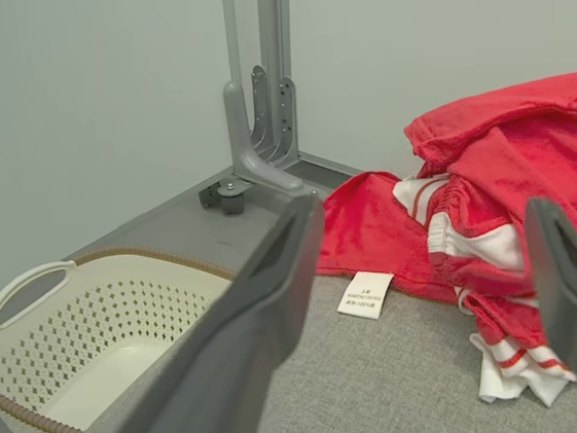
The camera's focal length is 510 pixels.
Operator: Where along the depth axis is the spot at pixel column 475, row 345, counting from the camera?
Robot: 0.265 metres
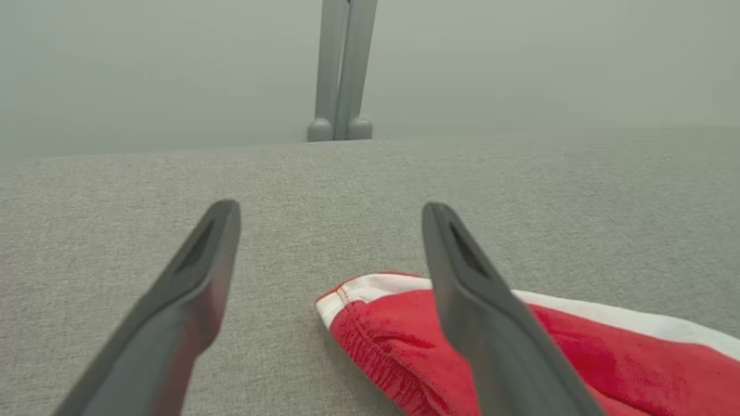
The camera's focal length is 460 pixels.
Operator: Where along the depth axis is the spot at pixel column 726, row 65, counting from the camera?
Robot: 0.891 metres
